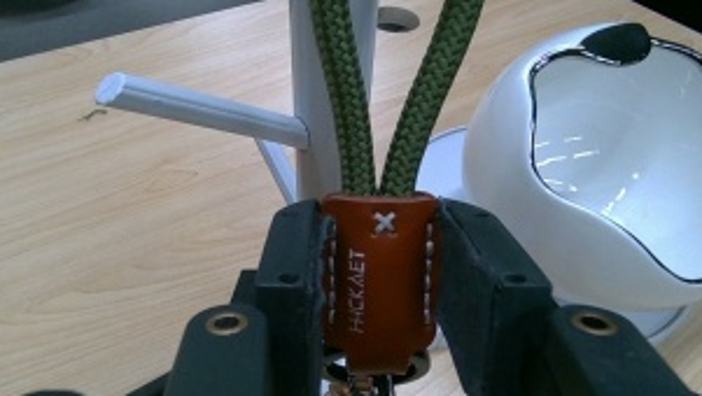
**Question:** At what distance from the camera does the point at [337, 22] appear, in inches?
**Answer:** 3.6 in

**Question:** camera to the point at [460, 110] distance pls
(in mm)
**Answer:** 376 mm

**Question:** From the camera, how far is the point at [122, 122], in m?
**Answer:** 0.337 m

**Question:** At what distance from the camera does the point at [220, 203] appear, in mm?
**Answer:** 293 mm

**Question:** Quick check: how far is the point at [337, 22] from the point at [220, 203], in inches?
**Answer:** 8.6 in

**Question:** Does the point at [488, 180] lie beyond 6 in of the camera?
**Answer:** Yep

